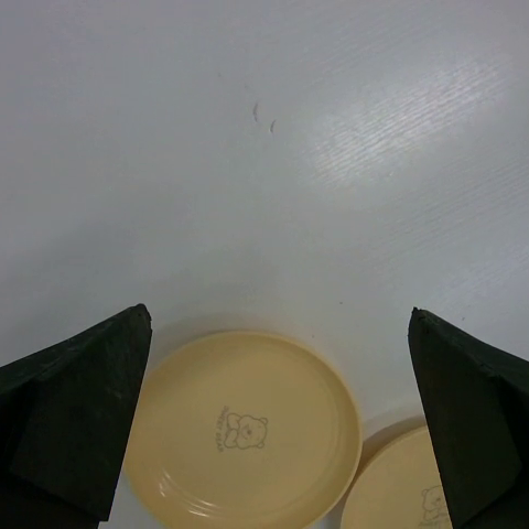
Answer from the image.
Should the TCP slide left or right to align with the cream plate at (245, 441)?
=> left
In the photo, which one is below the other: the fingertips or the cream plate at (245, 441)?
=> the cream plate at (245, 441)
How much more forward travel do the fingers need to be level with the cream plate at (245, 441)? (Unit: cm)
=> 4.2 centimetres
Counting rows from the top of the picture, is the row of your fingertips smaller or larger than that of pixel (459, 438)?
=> smaller
